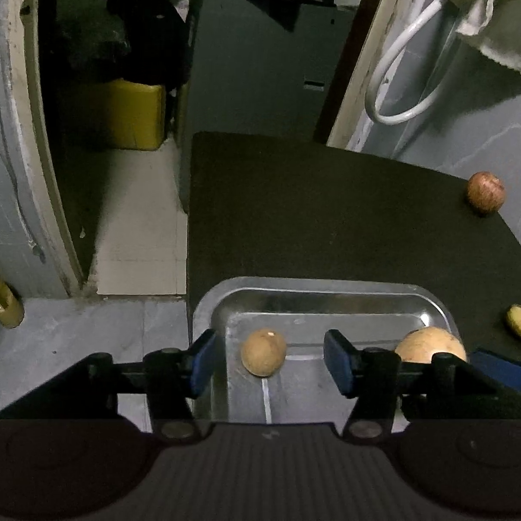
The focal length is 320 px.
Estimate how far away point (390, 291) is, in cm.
24.3
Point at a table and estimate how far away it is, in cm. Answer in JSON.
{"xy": [333, 219], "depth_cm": 30.7}
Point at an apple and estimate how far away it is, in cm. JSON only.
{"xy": [485, 191], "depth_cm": 37.7}
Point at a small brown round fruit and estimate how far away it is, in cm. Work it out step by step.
Location: (263, 352)
Edges: (240, 353), (286, 353)
Apparent size = 286 - 240 = 46 px
Real size: about 2.7 cm
Depth = focal length * real size / apparent size = 320 * 2.7 / 46 = 18.8 cm
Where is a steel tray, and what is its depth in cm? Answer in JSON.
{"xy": [325, 292], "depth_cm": 22.8}
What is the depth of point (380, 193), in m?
0.361
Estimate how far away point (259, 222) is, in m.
0.280
